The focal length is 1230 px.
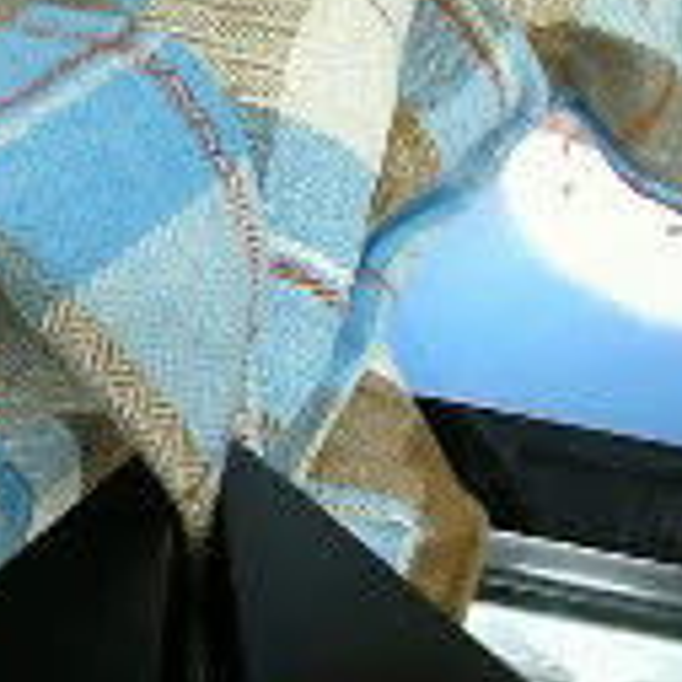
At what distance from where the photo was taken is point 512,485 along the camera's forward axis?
14.31 inches

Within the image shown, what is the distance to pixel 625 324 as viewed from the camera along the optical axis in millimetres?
348

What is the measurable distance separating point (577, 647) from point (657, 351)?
0.093 m

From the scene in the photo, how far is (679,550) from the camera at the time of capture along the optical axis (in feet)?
1.210

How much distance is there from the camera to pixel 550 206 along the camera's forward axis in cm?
33.1

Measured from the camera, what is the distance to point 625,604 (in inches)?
14.68

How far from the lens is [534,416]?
35.6 centimetres

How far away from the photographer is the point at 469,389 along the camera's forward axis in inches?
13.92

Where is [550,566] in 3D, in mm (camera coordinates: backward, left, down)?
(-370, -60, 66)

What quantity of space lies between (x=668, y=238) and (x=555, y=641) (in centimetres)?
12.4

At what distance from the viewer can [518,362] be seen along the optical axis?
1.151ft

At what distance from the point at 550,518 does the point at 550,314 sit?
6.2 centimetres

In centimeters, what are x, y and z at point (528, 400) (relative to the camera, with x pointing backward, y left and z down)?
(-35.5, -5.2, 1.7)

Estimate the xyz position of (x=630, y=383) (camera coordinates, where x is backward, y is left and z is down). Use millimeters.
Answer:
(-353, -79, 12)

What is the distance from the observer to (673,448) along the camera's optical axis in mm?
359
